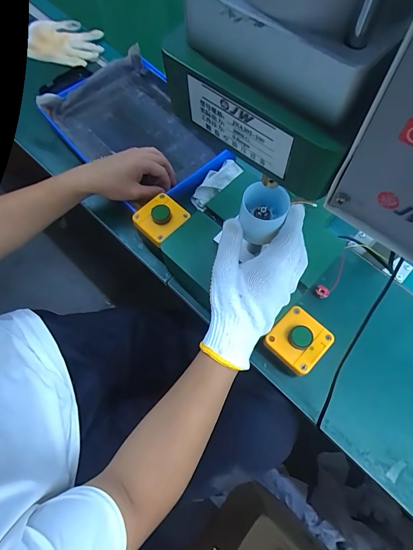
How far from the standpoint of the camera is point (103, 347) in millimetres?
587

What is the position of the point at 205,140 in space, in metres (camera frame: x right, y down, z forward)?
(-0.003, -0.253, 0.619)

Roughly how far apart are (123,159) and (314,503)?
1.106 meters

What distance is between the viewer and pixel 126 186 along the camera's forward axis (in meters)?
0.507

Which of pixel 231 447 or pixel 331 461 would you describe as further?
pixel 331 461

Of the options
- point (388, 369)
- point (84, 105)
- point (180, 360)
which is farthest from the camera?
point (84, 105)

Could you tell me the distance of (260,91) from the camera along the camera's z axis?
7.20 inches

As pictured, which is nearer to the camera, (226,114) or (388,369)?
(226,114)

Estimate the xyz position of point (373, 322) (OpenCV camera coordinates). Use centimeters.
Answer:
(24.4, 7.0, 48.2)

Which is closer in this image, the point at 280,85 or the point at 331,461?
the point at 280,85

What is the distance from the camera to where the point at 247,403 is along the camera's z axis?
0.454 metres

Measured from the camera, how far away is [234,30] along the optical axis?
0.169m

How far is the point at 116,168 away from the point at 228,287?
27.4 centimetres

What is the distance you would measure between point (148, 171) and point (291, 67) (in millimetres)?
379

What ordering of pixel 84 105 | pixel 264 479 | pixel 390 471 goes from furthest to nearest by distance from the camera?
pixel 264 479 → pixel 84 105 → pixel 390 471

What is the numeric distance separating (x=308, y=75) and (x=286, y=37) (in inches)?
0.78

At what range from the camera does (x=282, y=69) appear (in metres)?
0.170

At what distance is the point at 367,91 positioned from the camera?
14.6 cm

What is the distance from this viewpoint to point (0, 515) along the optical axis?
0.826 ft

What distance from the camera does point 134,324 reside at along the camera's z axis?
63.2cm

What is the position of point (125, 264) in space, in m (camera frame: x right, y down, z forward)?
(-0.344, -0.045, 1.397)

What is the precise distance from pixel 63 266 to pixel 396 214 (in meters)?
1.377

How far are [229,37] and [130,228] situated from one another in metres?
0.387
